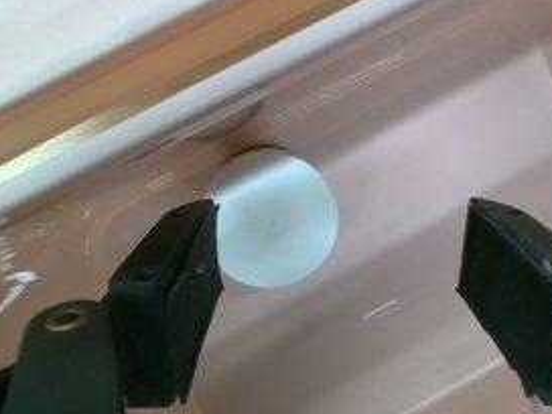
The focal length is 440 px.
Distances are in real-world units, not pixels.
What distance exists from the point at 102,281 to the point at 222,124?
0.261 ft

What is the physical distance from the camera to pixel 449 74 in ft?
0.588

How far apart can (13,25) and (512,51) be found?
0.182m

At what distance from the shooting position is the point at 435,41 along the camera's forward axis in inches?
6.92

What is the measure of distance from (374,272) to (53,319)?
145mm

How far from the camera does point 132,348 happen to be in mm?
70

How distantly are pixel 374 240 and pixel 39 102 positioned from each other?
0.494 ft

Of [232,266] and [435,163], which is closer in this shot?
[232,266]

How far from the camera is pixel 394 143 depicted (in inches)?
7.17

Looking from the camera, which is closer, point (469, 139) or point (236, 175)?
point (236, 175)

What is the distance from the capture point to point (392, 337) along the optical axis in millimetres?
195

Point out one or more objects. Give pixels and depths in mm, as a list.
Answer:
- white disc (272, 216): 128 mm
- pink box (437, 143): 183 mm

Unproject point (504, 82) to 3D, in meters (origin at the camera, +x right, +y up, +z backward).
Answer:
(0.097, 0.053, -0.182)

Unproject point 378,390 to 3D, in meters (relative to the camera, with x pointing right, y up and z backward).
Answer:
(0.047, -0.084, -0.198)

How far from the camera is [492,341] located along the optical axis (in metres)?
0.199

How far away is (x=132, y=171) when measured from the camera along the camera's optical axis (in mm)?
171

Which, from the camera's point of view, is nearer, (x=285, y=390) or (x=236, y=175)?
(x=236, y=175)

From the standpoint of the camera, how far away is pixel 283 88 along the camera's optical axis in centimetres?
17.1
